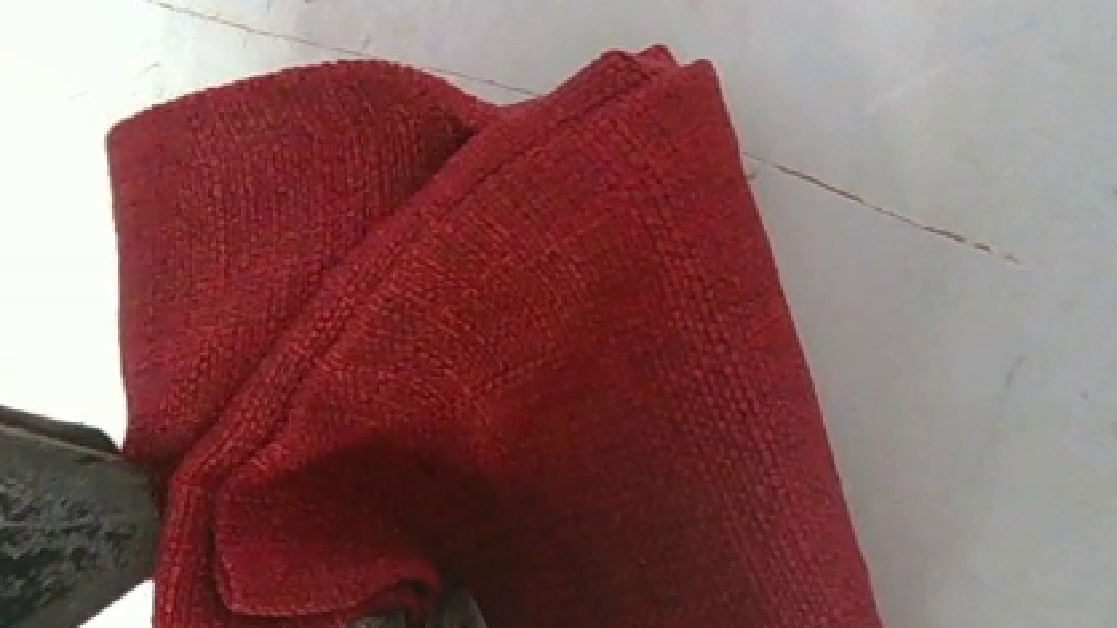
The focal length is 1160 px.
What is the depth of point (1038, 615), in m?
0.118
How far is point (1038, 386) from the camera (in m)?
0.115
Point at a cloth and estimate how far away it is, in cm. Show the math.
Pixel: (466, 367)
Endpoints: (164, 527), (823, 431)
Size in the image = √((823 - 164)² + (527 - 431)²) = 666 px
True size ≈ 7.0 cm
Distance from the camera = focal length · true size / size in the image = 1160 · 7.0 / 666 = 12.2 cm
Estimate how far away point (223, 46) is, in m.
0.166
